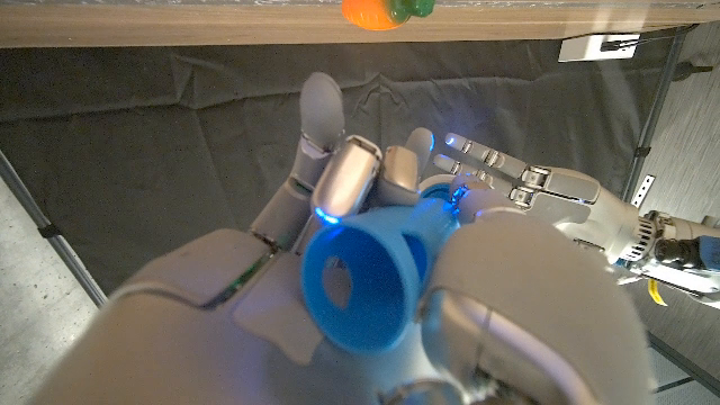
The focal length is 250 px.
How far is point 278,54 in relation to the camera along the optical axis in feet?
1.571

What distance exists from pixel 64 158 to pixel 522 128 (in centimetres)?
102.1

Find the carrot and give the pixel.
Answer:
(383, 12)

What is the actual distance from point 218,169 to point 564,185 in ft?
1.880

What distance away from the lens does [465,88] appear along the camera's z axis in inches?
23.68

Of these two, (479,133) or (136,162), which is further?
(479,133)

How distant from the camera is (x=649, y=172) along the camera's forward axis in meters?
0.873

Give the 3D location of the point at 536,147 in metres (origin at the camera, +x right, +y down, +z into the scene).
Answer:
(0.519, -0.161, 0.717)

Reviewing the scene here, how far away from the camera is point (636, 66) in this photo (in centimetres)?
70.5

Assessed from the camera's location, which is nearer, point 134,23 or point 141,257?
point 134,23

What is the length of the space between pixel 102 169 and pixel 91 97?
0.120m

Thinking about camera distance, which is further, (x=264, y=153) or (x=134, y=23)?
(x=264, y=153)

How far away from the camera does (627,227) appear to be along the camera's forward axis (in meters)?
0.260

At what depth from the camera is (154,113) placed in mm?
465

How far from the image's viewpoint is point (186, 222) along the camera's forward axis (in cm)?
54.9

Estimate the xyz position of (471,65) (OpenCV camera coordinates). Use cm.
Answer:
(27.4, -31.1, 58.7)

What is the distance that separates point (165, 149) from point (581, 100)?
1043 mm

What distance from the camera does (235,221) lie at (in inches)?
22.54
